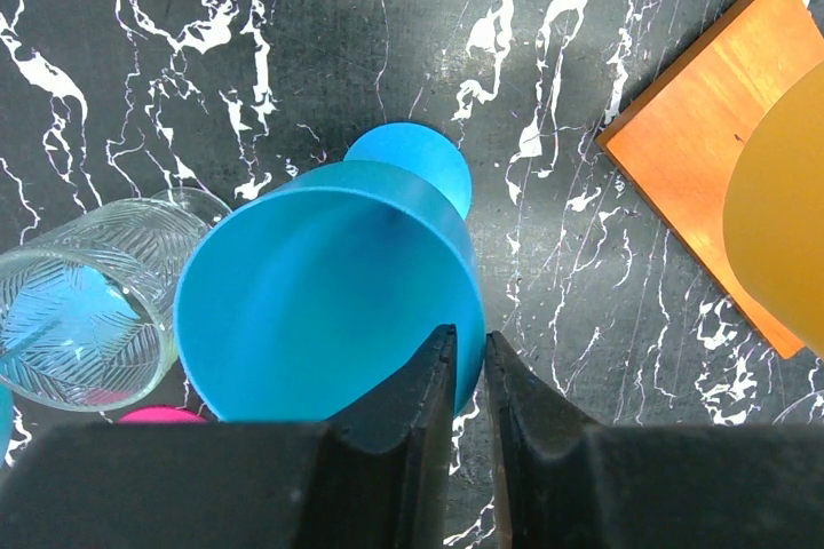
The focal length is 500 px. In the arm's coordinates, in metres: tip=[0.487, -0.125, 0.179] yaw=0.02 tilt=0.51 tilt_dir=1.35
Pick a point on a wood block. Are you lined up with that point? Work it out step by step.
Wood block: at (672, 142)
Going straight down, the gripper lands at: (468, 337)
Error right in the image: about 0.130 m
Error up in the image: about 0.041 m
Image right, in the arm's axes = (cos(yaw), sin(yaw)) = (cos(0.02), sin(0.02)) = (1.000, 0.020)
Image up, in the arm's axes = (-sin(yaw), cos(yaw)) = (-0.020, 1.000)
Move = error right * image right + error up * image up = 0.130 * (1.000, 0.020) + 0.041 * (-0.020, 1.000) = (0.129, 0.044) m
Goal = tip + move = (0.487, -0.125) + (0.129, 0.044) = (0.616, -0.081) m
Distance to move = sqrt(0.129^2 + 0.044^2) = 0.136 m
Lined up (within 0.02 m)? 0.136 >= 0.02, so no
